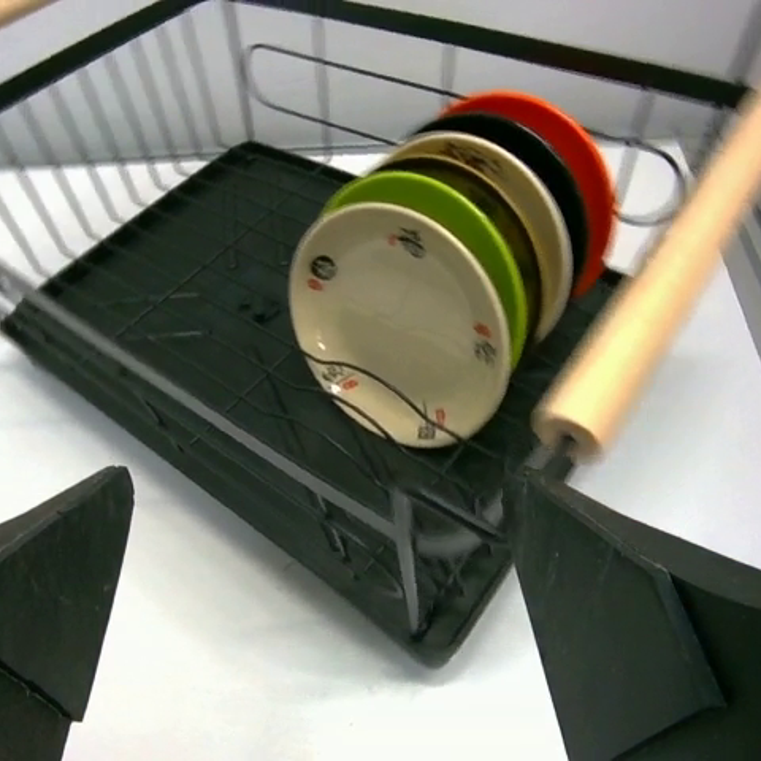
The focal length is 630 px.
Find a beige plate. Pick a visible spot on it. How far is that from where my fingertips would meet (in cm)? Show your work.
Where the fingertips would meet: pixel (316, 479), depth ≈ 14.9 cm
Beige plate: pixel (392, 300), depth ≈ 37.5 cm
Ahead = object depth - fingertip depth = 37.5 - 14.9 = 22.6 cm
Right of the fingertips ≈ 4.1 cm
Down from the fingertips ≈ -7.4 cm
Distance = √(ahead² + right² + down²) = √(22.6² + 4.1² + (-7.4)²) = 24.1 cm
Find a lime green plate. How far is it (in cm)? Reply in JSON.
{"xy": [420, 194], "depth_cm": 34.4}
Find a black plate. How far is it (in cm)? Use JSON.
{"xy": [504, 133], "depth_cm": 36.3}
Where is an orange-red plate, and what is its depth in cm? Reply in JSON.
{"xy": [536, 114], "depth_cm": 37.0}
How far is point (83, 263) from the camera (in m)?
0.528
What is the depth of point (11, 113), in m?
0.731
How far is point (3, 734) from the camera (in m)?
0.088
